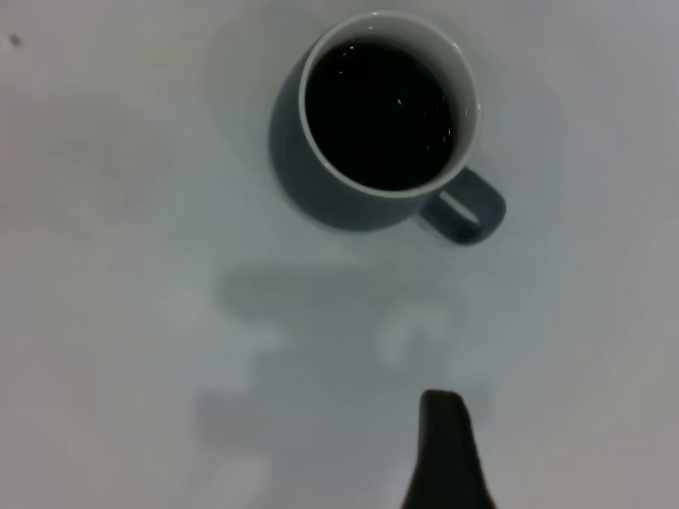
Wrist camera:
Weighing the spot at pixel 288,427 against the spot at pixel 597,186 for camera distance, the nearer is the spot at pixel 288,427.
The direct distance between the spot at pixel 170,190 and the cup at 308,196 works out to 75 millimetres.
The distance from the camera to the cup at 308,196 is 345 millimetres.
